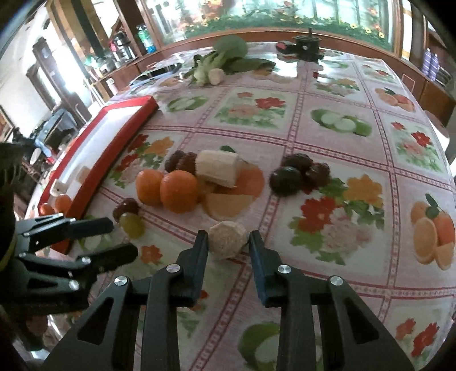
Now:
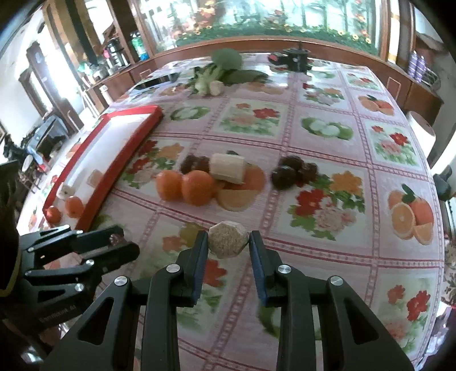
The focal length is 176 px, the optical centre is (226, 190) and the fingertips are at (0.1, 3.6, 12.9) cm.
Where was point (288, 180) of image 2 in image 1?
[292, 185]
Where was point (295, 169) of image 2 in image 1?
[302, 171]
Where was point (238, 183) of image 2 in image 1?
[229, 186]
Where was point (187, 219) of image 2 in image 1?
[169, 227]
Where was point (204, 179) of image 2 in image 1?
[187, 181]
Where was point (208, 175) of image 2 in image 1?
[192, 177]
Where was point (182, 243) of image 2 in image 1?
[161, 255]
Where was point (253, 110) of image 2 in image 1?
[255, 100]
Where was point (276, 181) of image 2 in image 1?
[277, 186]
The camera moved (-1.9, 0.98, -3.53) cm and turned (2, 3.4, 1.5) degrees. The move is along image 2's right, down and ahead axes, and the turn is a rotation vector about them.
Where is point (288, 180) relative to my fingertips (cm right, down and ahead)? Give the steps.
Same point in image 1: (292, 185)
Lens distortion: small
Without the rotation = (292, 185) rotated by (-2, -3.4, -1.5) degrees = (280, 190)
Shift in y = 190 − 180 = 10 px
Pixels from centre = 190 − 190 = 0 px
Depth = (focal length × move down − pixels from centre × move ahead) ÷ shift = (176 × 0.98 − 0 × (-3.53)) ÷ 10 = (172.48 − 0) ÷ 10 = 172.48 ÷ 10 = 17.2 cm
Right of the camera ≈ 6.4 cm
Down from the camera ≈ -1.0 cm
Offset = (right, down, depth) − fingertips = (6.4, -1.0, 17.2) − (0.1, 3.6, 12.9) = (6.3, -4.6, 4.3) cm
Between the fingers? no
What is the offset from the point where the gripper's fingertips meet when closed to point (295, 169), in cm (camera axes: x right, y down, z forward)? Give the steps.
Same point in image 1: (302, 171)
Lens distortion: small
Without the rotation = (302, 171) rotated by (-2, -3.4, -1.5) degrees = (289, 176)
Shift in y = 176 − 169 = 7 px, too small to triangulate
Depth by eye ≈ 17.9 cm
Right of the camera ≈ 7.5 cm
Down from the camera ≈ -2.3 cm
Offset = (right, down, depth) − fingertips = (7.5, -2.3, 17.9) − (0.1, 3.6, 12.9) = (7.4, -5.9, 5.0) cm
Between the fingers? no
